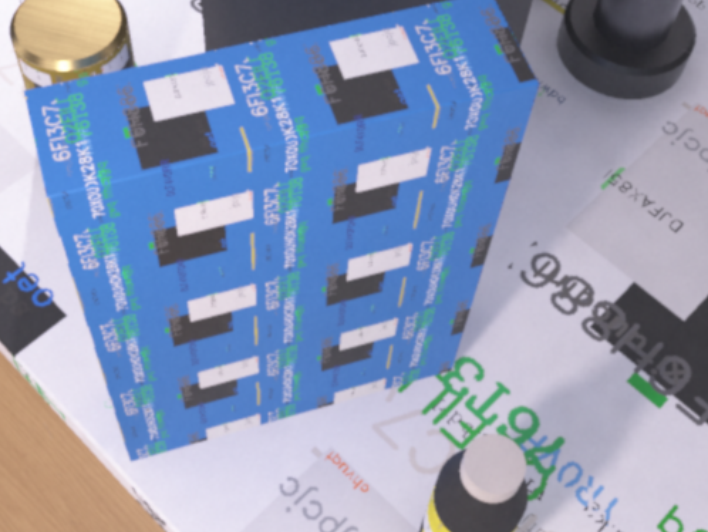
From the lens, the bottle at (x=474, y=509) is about 0.557 m away.
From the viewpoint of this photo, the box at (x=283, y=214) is 0.487 m away.
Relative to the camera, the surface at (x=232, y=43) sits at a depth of 0.706 m.
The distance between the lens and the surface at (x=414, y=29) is 0.475 m.
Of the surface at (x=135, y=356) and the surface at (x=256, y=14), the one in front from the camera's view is the surface at (x=135, y=356).
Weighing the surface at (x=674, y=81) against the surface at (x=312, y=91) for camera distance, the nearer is the surface at (x=312, y=91).
